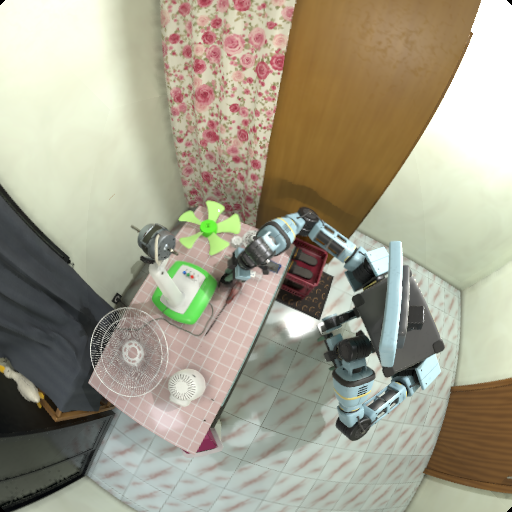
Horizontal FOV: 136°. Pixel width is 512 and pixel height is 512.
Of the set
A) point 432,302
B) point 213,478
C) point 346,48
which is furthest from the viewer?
point 432,302

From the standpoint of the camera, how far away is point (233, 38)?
0.57 m

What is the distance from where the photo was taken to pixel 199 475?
35.28 inches

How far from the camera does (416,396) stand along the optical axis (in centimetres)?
123.7

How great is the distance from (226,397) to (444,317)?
2.32 metres

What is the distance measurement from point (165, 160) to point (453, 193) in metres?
2.17

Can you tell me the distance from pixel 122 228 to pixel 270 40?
1.30m

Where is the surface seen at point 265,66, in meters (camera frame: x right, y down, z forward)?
(0.039, -0.775, 0.645)

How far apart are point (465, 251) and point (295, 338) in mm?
1873

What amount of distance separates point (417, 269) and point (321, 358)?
57.47 inches

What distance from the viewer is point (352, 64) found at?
524 millimetres

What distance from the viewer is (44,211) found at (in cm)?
61.0

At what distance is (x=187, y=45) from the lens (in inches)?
26.05

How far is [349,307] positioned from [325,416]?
0.88 metres

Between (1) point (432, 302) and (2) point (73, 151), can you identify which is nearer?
(2) point (73, 151)

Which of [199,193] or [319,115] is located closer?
[319,115]

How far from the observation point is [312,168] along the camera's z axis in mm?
1029

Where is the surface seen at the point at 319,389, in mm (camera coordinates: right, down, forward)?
(451, 948, 1288)

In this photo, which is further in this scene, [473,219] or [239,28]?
[473,219]

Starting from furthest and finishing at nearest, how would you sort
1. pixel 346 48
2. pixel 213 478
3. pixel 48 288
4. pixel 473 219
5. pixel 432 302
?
pixel 432 302
pixel 473 219
pixel 213 478
pixel 48 288
pixel 346 48

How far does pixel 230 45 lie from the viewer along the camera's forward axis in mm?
601

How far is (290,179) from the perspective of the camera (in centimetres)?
115.4

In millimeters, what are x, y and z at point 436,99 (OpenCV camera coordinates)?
(678, -588, 451)
